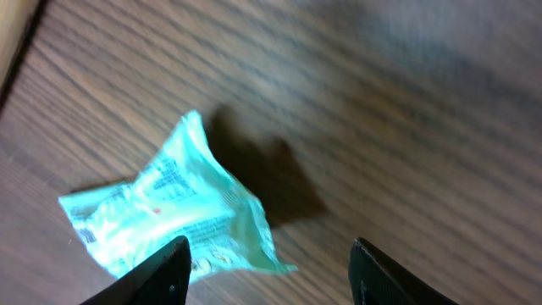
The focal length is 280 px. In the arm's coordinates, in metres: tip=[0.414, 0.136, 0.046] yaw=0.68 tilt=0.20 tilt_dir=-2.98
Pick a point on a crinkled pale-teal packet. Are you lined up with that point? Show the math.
Crinkled pale-teal packet: at (170, 215)
Spot straight below the gripper: (286, 186)
Error right in the image ≈ -0.052 m
Error up in the image ≈ -0.008 m
Image right, in the arm's axes = (cos(yaw), sin(yaw)) = (cos(0.68), sin(0.68)) = (0.778, 0.629)
Image up, in the arm's axes = (-sin(yaw), cos(yaw)) = (-0.629, 0.778)
Move = error right * image right + error up * image up = -0.052 * (0.778, 0.629) + (-0.008) * (-0.629, 0.778) = (-0.035, -0.039) m
Goal = tip + move = (0.414, 0.136) + (-0.035, -0.039) = (0.379, 0.097) m
Length of the move = sqrt((-0.035)^2 + (-0.039)^2) = 0.052 m
Lined up (within 0.02 m)? 0.052 >= 0.02, so no
